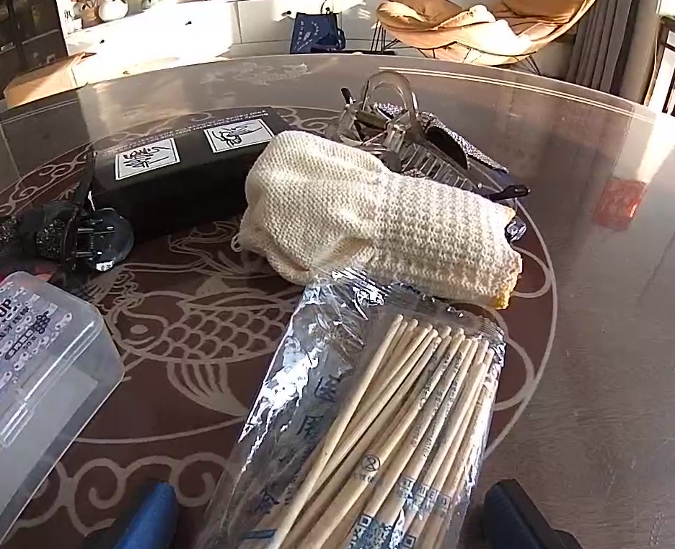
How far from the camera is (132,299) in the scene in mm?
169

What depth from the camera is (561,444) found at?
0.120 m

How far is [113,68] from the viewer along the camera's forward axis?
2.415 m

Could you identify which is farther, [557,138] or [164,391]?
[557,138]

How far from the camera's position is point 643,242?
21.0 cm

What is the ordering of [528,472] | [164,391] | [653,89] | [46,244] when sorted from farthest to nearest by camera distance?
[653,89], [46,244], [164,391], [528,472]

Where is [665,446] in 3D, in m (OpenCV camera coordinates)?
(0.118, 0.053, 0.117)

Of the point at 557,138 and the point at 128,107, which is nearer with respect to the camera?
the point at 557,138

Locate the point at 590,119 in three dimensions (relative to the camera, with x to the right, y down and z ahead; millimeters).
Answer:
(241, -162, 364)

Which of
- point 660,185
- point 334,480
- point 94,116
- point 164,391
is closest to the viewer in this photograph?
point 334,480

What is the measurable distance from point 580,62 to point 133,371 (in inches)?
110.14

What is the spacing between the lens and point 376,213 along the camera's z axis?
0.152m

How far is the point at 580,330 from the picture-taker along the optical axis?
0.158m

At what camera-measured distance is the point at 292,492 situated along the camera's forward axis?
86 millimetres

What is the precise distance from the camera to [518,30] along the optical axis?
1.585 metres

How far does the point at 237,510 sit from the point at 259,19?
2814 millimetres

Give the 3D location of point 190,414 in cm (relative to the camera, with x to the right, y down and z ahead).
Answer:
(-4.6, 4.3, 12.9)

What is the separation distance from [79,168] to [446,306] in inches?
10.56

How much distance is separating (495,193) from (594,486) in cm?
12.2

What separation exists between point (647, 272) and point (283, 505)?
209 millimetres

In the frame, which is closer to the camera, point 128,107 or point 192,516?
point 192,516

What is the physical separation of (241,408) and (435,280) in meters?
0.078

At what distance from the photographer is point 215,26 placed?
92.37 inches
